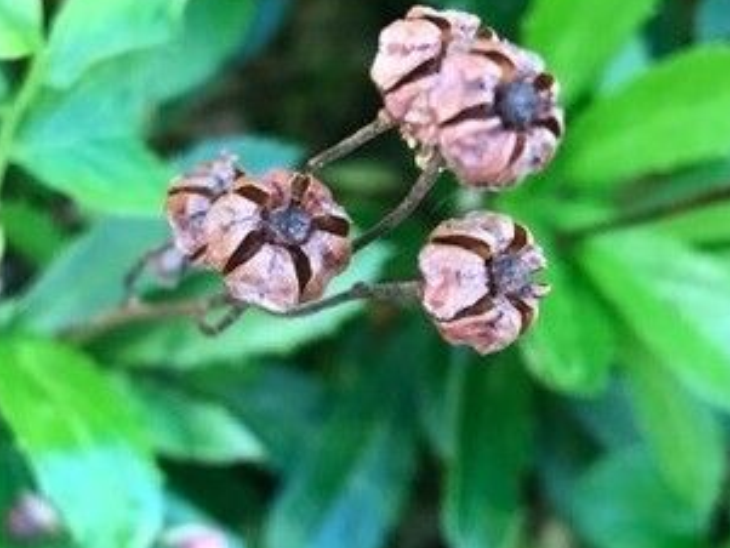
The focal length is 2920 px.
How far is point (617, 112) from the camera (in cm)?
19.7
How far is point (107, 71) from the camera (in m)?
0.178
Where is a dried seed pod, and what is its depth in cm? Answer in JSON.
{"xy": [488, 115], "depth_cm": 14.0}
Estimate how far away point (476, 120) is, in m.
0.140
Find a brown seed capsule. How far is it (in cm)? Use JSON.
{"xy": [277, 238], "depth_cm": 14.5}
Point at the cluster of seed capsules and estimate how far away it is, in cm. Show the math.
Position in the image: (445, 129)
Edges: (192, 265), (561, 115)
Size in pixels = sqrt((561 - 192)^2 + (265 - 115)^2) = 398 px
True size ≈ 2.0 cm
Depth = focal length * true size / size in pixels = 2920 * 2.0 / 398 = 14.7 cm
